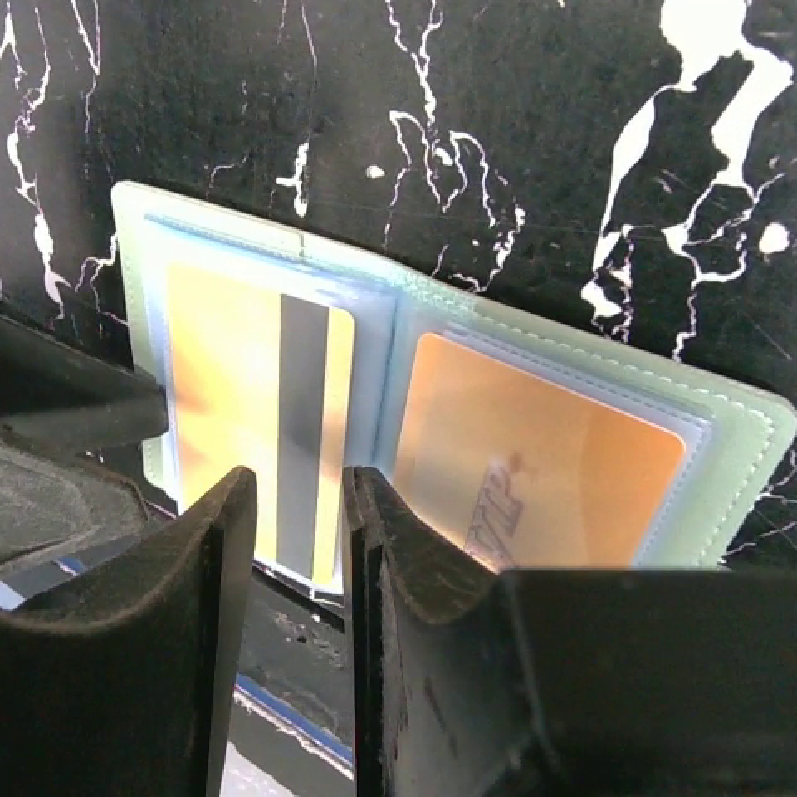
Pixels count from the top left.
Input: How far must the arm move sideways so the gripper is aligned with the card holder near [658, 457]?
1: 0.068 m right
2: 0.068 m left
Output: 1
